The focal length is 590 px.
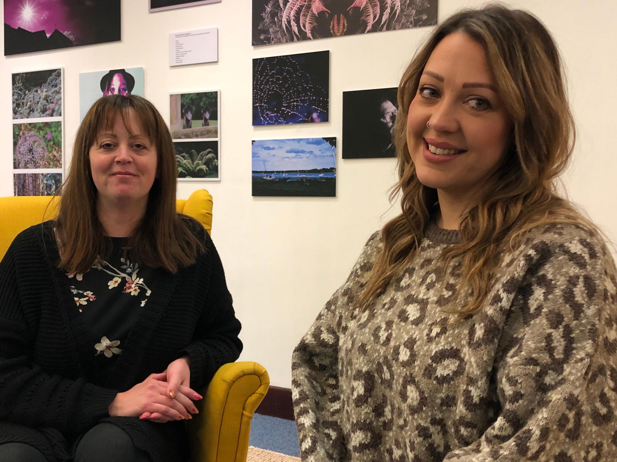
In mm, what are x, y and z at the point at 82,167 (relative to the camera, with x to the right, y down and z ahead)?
(-657, -184, 1679)

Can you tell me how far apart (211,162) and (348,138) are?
77 centimetres

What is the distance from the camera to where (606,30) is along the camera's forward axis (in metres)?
2.31

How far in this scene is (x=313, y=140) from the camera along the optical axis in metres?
2.81

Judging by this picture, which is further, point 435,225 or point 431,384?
point 435,225

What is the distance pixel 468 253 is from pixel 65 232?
3.87 feet

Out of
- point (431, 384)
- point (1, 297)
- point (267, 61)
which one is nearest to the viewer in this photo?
point (431, 384)

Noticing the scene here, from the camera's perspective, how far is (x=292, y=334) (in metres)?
2.95

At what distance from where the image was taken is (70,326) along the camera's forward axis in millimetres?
1544

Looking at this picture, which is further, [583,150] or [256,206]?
[256,206]

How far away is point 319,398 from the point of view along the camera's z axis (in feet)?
3.89

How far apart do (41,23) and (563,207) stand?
3.45 m

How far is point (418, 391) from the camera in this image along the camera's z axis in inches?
36.9

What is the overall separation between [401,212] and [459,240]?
0.77 ft

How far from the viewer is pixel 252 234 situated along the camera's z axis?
3016 millimetres

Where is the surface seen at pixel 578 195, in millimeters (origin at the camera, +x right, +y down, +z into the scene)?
(1087, -145, 2407)

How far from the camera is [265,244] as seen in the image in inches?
118

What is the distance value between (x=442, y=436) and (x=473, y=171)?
44cm

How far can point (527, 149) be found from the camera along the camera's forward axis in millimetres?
975

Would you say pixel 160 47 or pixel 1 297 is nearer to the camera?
pixel 1 297

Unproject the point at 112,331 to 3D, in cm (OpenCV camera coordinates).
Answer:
(-53, 27, 158)

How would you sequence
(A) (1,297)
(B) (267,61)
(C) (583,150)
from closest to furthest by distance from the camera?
(A) (1,297)
(C) (583,150)
(B) (267,61)

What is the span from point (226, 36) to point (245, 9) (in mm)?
167
